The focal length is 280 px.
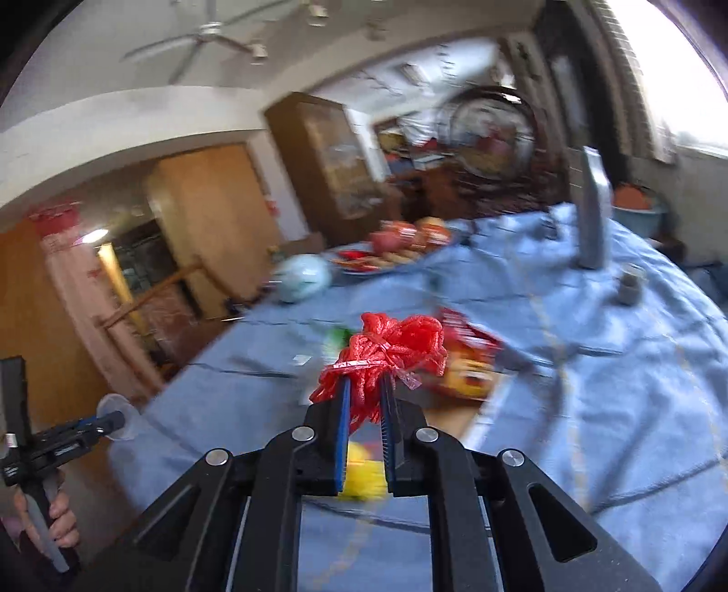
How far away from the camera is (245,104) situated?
1932 mm

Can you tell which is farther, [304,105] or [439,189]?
[304,105]

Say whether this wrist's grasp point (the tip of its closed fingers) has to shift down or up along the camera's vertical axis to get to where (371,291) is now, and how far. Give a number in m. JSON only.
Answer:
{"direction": "up", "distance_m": 0.072}

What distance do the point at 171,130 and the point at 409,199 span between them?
322.9cm

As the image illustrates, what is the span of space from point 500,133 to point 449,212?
31.17 inches

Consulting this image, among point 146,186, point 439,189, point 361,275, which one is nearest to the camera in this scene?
point 361,275

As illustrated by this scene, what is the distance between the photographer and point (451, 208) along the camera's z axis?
122.7 cm

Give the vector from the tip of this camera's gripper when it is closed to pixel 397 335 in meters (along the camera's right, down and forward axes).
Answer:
(0.015, -0.024, 0.014)

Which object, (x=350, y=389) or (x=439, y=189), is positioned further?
(x=439, y=189)

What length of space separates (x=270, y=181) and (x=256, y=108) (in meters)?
0.81

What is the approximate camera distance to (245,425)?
303 mm

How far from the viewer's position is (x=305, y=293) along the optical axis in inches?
24.63

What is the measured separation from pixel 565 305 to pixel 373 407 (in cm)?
31.4

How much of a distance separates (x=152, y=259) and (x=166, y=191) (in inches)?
84.80

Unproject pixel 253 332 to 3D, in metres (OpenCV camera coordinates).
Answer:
(-0.240, 0.046, 0.562)

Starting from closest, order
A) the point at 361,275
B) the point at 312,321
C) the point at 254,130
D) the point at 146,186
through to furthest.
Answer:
1. the point at 312,321
2. the point at 361,275
3. the point at 146,186
4. the point at 254,130

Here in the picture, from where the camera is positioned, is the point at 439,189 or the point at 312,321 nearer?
the point at 312,321

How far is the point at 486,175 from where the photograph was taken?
528mm

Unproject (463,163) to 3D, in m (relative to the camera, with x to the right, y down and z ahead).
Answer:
(0.219, -0.330, 0.541)

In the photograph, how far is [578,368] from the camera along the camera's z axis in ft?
0.66

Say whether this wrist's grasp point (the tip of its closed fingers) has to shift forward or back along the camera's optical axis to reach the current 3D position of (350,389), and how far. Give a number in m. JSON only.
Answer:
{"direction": "back", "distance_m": 0.021}

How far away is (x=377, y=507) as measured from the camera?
6.76 inches

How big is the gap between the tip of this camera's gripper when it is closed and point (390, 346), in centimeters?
2.2

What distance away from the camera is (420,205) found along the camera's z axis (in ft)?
12.30

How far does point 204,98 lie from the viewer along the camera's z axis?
150.9 cm

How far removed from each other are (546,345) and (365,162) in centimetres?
359.1

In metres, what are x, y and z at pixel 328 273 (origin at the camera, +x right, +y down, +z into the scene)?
(-0.091, -0.089, 0.671)
